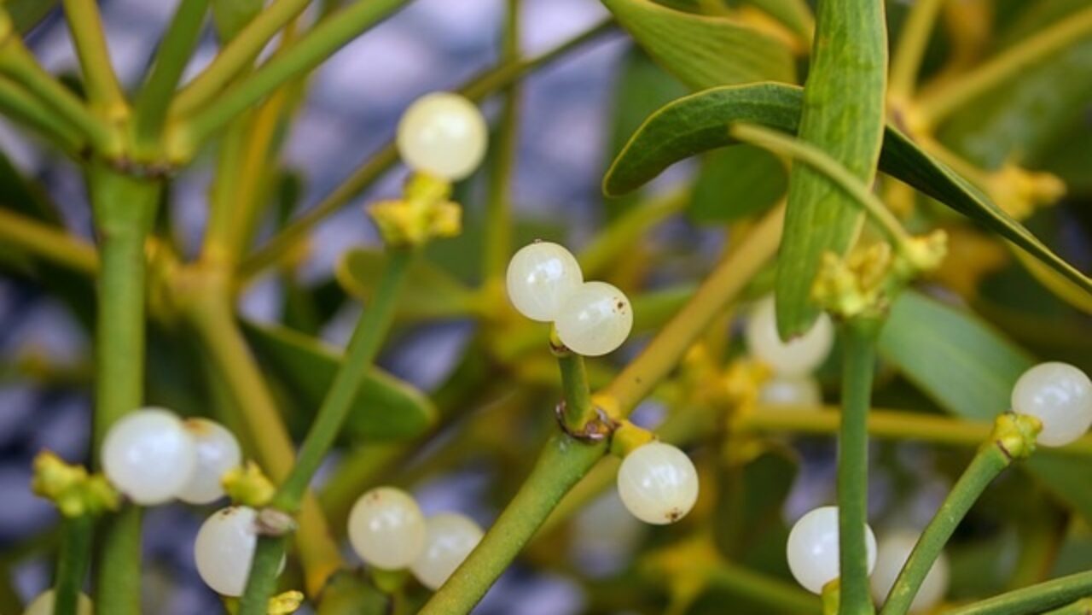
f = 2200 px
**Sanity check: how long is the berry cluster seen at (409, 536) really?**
1.2 cm.

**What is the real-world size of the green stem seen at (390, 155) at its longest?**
5.3 cm.

